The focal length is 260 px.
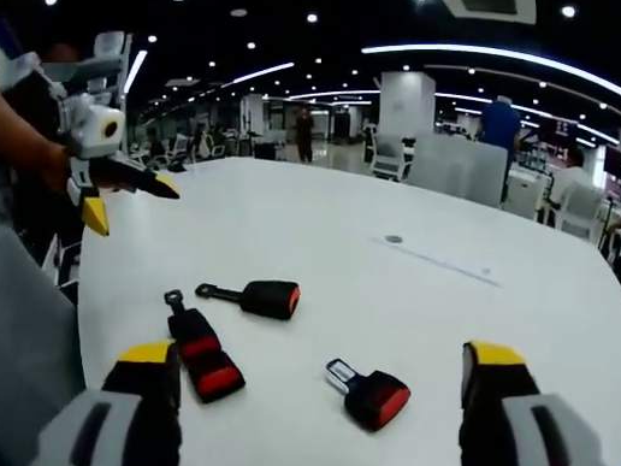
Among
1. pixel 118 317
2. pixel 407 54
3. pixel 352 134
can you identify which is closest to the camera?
pixel 118 317

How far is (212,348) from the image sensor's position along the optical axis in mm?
236

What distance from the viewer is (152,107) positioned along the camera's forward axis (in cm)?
509.8

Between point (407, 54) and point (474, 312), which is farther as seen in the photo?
point (407, 54)

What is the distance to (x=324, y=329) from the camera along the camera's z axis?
299mm

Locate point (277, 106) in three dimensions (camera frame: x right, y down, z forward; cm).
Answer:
(-84.0, -321.2, 585.9)

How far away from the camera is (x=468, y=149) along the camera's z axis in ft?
3.07

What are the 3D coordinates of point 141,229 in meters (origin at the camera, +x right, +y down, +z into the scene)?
(-0.452, -0.010, 0.571)

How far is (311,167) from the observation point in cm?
135.5

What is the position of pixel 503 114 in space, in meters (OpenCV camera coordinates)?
(1.949, -1.196, 1.804)

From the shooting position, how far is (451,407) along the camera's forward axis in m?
0.18

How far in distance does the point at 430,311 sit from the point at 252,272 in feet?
0.94

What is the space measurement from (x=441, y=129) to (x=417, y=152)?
17.720 ft

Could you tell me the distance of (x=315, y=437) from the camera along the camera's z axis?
0.17 m

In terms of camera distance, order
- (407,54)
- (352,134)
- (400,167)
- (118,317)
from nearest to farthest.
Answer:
(118,317) < (400,167) < (407,54) < (352,134)

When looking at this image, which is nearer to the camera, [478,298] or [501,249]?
[478,298]

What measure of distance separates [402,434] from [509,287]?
35.8cm

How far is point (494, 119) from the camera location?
188.6cm

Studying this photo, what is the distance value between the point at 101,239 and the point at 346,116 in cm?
590.0

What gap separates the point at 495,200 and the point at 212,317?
110.6 centimetres

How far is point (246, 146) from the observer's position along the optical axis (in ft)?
18.06

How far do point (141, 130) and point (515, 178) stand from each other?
749.2 cm
